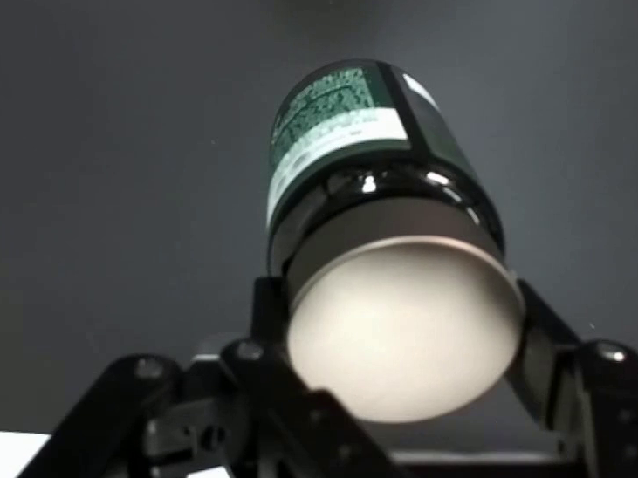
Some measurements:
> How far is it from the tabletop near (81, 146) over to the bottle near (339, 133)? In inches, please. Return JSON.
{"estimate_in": 11.2}
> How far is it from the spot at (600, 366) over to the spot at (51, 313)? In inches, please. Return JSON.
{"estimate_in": 17.4}
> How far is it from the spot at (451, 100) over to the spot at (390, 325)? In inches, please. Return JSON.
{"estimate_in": 10.4}
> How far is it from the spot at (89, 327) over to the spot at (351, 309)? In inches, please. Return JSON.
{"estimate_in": 15.2}
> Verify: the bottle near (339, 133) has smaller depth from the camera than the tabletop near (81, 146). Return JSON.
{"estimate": true}
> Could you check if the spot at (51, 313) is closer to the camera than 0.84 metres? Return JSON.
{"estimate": true}
